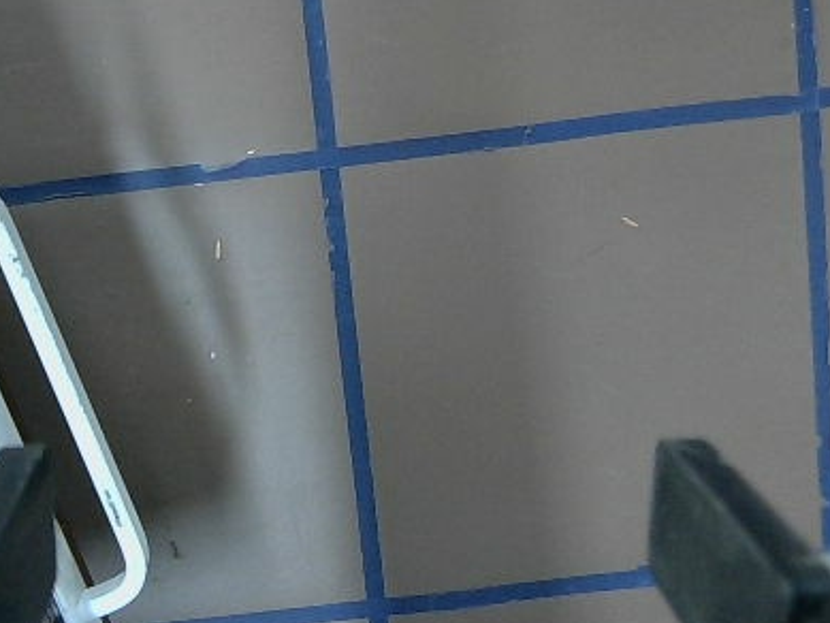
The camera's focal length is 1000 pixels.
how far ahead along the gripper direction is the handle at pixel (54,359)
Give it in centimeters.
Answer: 17.7 cm
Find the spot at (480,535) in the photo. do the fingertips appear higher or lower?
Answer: higher
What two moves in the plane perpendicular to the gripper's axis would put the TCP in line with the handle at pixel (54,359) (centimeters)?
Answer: 9.3 cm to the left; 4.6 cm down
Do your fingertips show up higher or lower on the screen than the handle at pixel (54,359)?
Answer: lower
